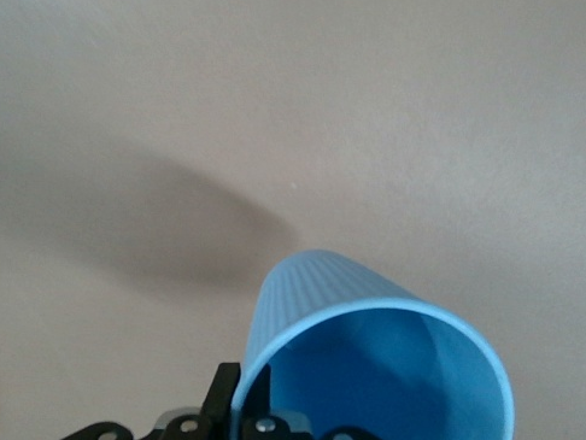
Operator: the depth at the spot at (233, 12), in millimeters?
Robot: 247 millimeters
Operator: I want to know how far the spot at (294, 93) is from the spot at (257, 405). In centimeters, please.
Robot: 18.0 centimeters
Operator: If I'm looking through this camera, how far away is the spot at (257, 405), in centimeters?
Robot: 13.1 centimeters
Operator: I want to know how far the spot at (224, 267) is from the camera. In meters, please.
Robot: 0.281 meters
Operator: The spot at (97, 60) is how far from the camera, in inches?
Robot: 9.6 inches
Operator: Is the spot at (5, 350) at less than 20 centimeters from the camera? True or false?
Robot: false
